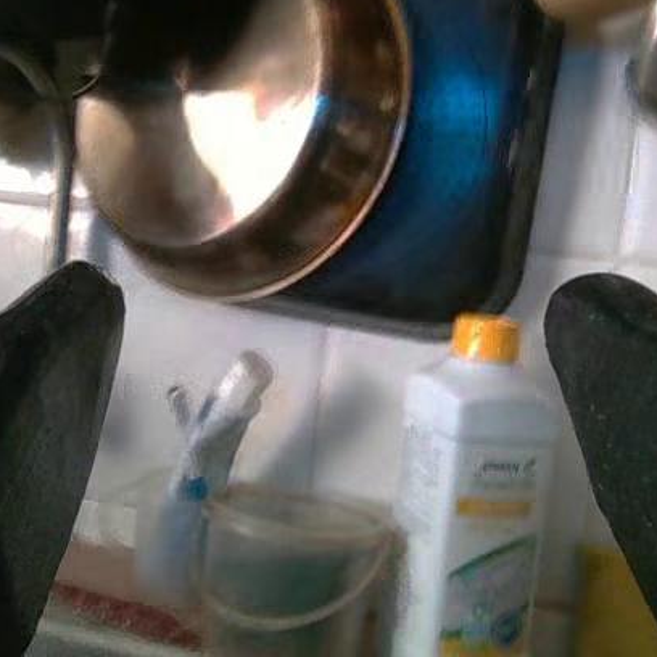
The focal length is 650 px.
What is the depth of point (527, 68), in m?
0.402
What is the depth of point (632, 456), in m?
0.079
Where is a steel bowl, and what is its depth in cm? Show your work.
Pixel: (237, 166)
Opposite edges: (126, 240), (404, 20)
Size in pixels = sqrt((404 - 126)^2 + (240 - 20)^2) = 355 px
Real size ≈ 23.8 cm
Distance from the camera = focal length * real size / size in pixels = 650 * 23.8 / 355 = 43.6 cm
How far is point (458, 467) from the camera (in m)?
0.352
